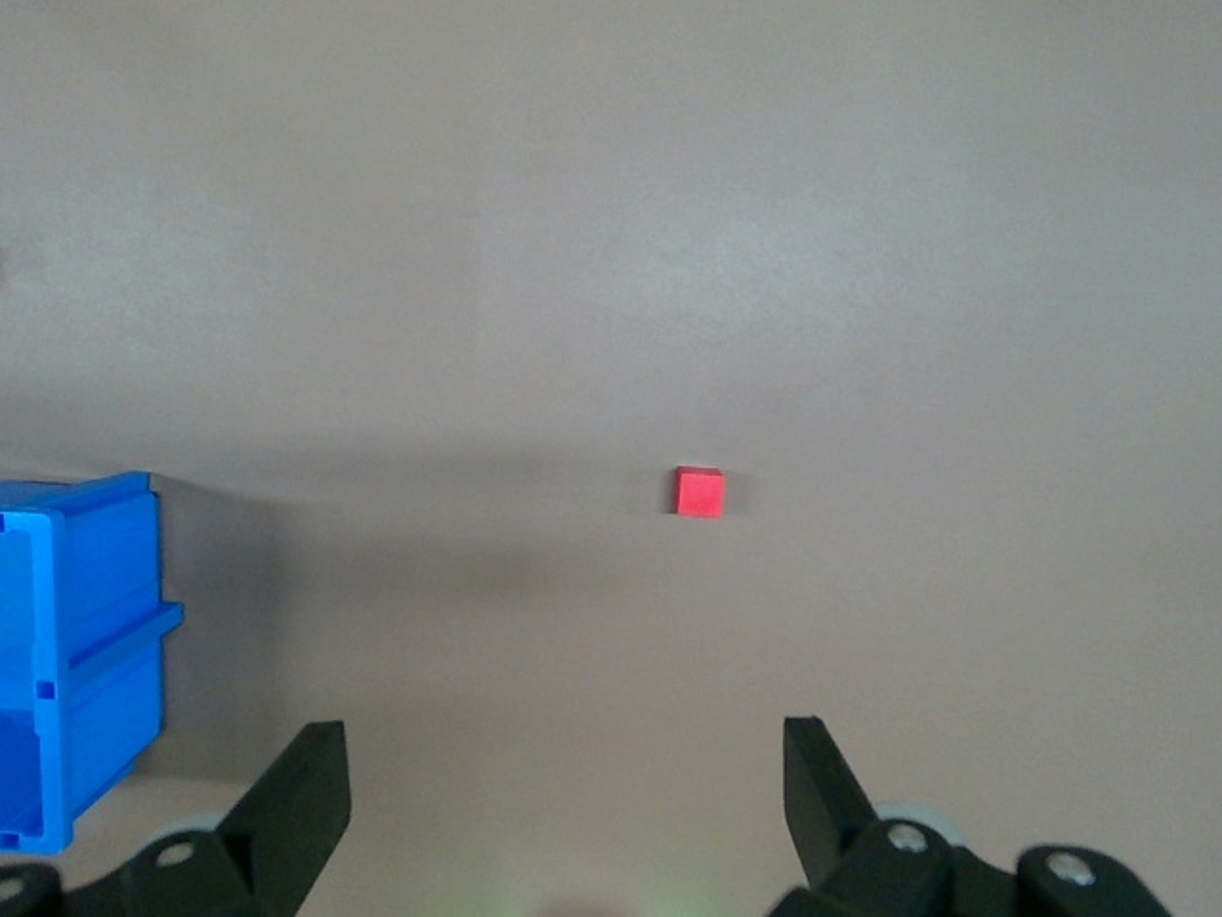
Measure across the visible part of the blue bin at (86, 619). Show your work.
Actual size ~ 24.2 cm
Edges: (90, 482), (90, 805)
Apparent size = 805 - 482 = 323 px
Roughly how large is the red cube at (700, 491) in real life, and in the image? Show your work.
Actual size ~ 3.9 cm
Edges: (676, 491), (724, 491)
Apparent size = 724 - 676 = 48 px
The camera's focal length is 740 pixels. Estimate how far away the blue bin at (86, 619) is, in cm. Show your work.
Distance from the camera = focal length * actual size / apparent size = 740 * 24.2 / 323 = 55.4 cm
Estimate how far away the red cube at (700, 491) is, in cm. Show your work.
Distance from the camera = focal length * actual size / apparent size = 740 * 3.9 / 48 = 60.1 cm
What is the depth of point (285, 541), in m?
0.637
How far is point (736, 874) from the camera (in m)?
0.687
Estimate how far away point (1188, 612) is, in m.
0.647
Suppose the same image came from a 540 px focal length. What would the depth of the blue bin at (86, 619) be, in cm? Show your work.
Distance from the camera = focal length * actual size / apparent size = 540 * 24.2 / 323 = 40.5 cm
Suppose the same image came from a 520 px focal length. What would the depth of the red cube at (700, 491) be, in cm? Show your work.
Distance from the camera = focal length * actual size / apparent size = 520 * 3.9 / 48 = 42.2 cm
